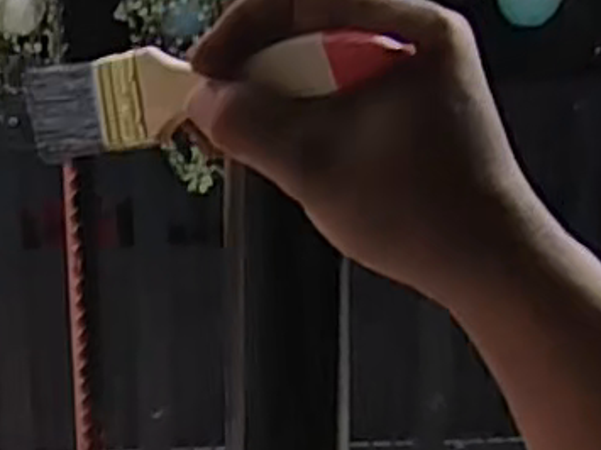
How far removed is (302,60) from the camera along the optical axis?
0.321 m

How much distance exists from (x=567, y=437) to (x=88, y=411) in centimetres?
20.8

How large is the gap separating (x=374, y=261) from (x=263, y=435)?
0.538ft

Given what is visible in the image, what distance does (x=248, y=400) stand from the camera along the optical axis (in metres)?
0.453

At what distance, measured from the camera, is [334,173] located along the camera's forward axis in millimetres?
316

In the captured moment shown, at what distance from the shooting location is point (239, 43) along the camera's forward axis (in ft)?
1.091

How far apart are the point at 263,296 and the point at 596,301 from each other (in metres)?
0.172

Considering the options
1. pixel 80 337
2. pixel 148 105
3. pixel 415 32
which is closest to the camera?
pixel 415 32

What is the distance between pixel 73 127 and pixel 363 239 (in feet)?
0.465

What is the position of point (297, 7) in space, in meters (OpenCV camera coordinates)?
(-0.002, -0.068, 0.325)

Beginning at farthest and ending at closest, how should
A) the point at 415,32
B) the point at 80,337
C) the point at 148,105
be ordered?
the point at 80,337
the point at 148,105
the point at 415,32

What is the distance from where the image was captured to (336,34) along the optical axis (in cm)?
31.7

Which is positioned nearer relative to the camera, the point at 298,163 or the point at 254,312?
the point at 298,163

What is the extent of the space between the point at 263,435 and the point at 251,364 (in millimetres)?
34

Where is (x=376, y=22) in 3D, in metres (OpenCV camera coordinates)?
(0.021, -0.060, 0.315)

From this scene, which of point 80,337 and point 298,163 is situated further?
point 80,337

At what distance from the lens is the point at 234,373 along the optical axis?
45.7cm

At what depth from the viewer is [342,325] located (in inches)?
18.01

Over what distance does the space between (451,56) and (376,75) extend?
0.023 m

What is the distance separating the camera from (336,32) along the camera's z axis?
318mm

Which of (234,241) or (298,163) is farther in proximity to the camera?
(234,241)

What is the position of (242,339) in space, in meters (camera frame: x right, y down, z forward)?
(-0.025, 0.050, 0.449)

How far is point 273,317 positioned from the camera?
1.471ft
